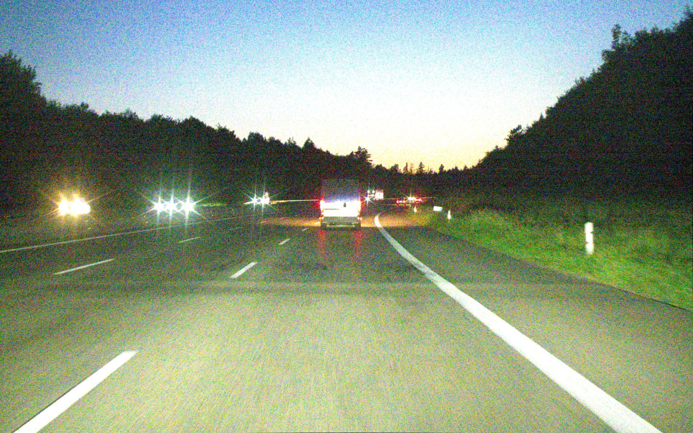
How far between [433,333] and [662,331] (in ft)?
8.59

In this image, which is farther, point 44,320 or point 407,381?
point 44,320

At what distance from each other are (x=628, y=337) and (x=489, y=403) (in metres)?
4.75

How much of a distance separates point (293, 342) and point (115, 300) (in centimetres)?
524

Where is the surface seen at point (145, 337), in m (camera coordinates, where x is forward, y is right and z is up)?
(12.89, -2.07, -1.30)

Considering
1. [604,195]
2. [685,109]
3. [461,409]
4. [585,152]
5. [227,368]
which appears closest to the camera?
[461,409]

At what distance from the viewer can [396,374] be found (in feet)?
34.2

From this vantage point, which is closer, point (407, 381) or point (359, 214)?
point (407, 381)

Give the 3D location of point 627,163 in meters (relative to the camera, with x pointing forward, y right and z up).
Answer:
(53.01, 12.15, 2.07)

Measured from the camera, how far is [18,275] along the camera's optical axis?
869 inches

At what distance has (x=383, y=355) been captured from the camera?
11628 mm

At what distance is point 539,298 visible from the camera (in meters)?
18.3

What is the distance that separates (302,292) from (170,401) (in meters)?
9.77

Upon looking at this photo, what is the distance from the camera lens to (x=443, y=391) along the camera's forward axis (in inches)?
374

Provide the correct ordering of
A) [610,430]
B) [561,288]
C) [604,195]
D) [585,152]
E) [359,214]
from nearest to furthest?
[610,430] → [561,288] → [604,195] → [359,214] → [585,152]

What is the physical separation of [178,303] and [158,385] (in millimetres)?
7049

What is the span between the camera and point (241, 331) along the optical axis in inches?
530

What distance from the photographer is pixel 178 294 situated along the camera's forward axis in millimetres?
18093

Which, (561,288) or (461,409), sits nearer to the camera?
(461,409)

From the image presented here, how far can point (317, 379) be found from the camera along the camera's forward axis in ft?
32.8

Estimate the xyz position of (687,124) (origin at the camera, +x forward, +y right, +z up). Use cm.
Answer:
(4511, 1253, 318)

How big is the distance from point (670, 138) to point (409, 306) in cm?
3727

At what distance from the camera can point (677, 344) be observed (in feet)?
41.9
